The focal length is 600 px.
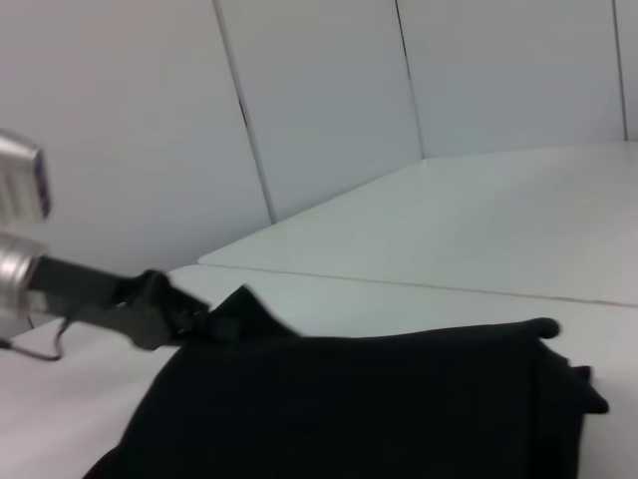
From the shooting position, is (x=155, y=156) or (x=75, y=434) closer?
(x=75, y=434)

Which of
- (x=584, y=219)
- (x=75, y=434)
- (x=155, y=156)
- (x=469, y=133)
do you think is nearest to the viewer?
(x=75, y=434)

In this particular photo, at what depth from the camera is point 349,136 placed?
3.695 ft

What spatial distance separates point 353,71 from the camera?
1113 millimetres

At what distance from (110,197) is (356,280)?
1.447ft

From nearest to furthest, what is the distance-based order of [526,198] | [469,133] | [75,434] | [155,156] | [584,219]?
1. [75,434]
2. [584,219]
3. [526,198]
4. [155,156]
5. [469,133]

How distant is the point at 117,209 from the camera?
0.896m

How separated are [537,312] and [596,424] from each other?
15.2 centimetres

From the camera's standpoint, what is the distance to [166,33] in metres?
0.905

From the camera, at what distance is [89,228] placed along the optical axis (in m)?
0.877

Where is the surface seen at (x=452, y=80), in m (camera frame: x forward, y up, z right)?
(1.129, 0.299, 0.237)

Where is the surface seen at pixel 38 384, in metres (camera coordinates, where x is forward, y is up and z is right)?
(0.570, -0.134, -0.268)

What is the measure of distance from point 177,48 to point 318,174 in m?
0.323

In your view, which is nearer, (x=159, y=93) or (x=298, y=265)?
(x=298, y=265)

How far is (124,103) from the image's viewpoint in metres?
0.883

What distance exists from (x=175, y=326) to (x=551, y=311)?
27.7cm

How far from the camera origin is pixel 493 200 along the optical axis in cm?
82.6

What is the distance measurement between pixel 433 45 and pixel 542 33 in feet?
0.697

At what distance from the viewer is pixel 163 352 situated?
22.37 inches

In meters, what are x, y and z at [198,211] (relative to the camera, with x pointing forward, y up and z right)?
(0.968, 0.048, -0.201)

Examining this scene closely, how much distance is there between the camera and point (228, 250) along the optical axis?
0.914 m

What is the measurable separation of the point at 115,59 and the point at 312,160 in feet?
1.210

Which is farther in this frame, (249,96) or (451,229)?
(249,96)
